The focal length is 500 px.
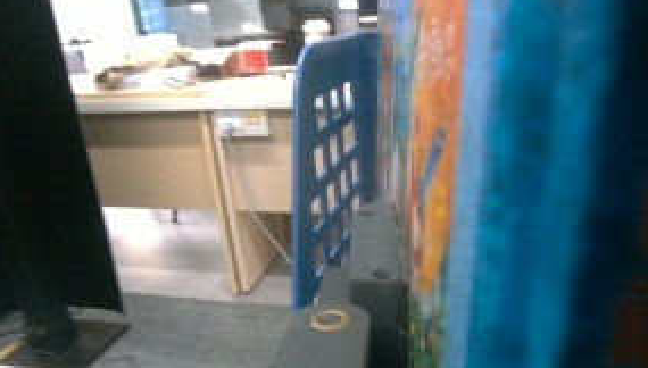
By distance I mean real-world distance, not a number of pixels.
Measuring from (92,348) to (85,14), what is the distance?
2925mm

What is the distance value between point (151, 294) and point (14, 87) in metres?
0.841

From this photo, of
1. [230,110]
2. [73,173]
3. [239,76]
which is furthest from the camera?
[239,76]

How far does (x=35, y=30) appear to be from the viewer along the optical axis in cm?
126.6

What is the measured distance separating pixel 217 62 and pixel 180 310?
87.9 cm

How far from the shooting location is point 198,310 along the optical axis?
1.694 m

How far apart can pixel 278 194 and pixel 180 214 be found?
1.050 meters

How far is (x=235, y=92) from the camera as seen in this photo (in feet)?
5.188

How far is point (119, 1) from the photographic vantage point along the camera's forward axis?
12.564 ft

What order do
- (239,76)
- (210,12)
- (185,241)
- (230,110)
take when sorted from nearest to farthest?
(230,110) < (239,76) < (185,241) < (210,12)

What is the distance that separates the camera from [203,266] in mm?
1990

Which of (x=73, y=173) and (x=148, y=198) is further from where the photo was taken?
(x=148, y=198)

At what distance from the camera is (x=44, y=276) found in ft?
4.665

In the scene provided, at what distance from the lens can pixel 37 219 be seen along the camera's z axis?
1.402m

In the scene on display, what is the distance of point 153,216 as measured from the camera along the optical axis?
8.323ft

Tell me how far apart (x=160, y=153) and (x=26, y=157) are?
417 mm

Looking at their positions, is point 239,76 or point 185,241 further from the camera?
point 185,241

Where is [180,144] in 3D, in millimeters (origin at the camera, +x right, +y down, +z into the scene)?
(-461, -127, 1659)

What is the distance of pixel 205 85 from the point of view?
1.678m

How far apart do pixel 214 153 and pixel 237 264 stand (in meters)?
0.406

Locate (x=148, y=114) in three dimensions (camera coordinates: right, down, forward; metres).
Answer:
(-0.558, -0.221, 1.651)

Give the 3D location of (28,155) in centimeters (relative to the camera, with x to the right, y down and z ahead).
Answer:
(-75.9, -7.1, 134.2)

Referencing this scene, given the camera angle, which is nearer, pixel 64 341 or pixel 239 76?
pixel 64 341
